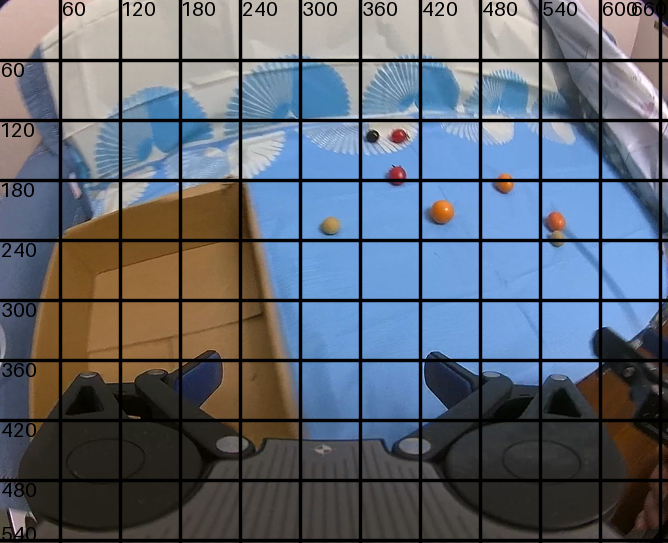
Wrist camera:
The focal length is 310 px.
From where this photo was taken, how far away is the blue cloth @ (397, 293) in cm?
40.6
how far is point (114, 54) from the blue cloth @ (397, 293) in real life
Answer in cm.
67.1
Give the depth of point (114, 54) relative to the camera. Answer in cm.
36.6
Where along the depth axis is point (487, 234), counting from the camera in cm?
45.7
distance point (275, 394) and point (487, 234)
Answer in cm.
40.1
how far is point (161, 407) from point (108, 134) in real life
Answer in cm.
65.3
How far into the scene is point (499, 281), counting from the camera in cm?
40.8
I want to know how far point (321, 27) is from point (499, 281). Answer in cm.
57.4
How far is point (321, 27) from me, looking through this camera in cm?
46.8
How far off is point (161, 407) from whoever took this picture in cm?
7.1
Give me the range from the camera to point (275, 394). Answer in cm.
31.1
